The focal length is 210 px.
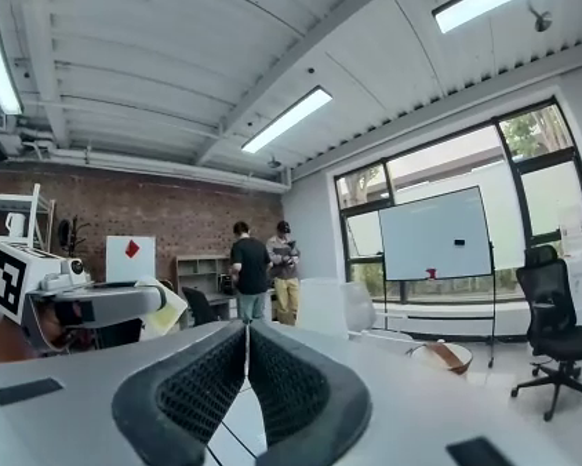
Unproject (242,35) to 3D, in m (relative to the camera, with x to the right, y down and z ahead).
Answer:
(-0.296, -1.510, 1.173)

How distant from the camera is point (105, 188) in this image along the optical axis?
2013 mm

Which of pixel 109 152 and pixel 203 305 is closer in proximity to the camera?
pixel 203 305

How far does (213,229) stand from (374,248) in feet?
8.359

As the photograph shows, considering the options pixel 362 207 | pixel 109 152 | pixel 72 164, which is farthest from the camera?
pixel 362 207

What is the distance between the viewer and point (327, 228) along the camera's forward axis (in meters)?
3.558

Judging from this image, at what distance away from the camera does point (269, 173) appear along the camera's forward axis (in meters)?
3.944

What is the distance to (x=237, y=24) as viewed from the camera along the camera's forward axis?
1.071 metres

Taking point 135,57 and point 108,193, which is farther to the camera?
point 108,193

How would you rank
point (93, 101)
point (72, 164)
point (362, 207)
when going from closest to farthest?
1. point (93, 101)
2. point (72, 164)
3. point (362, 207)

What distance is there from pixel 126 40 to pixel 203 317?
8.177 ft

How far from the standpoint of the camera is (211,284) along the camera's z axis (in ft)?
9.479

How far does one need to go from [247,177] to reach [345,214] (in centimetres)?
175.4

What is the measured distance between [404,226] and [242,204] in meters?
2.503

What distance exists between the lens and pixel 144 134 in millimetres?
2063

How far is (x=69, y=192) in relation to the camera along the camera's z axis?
1676 mm

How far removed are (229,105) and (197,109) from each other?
0.362 m

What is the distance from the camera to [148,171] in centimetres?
225.4

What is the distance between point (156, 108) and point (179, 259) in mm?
1958

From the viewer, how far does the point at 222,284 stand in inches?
114.13

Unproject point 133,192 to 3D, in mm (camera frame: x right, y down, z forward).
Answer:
(-2120, -542, 2274)

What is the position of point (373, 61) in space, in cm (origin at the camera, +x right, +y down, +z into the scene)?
(84.4, -155.9, 159.3)

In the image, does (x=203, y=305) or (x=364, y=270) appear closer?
(x=203, y=305)
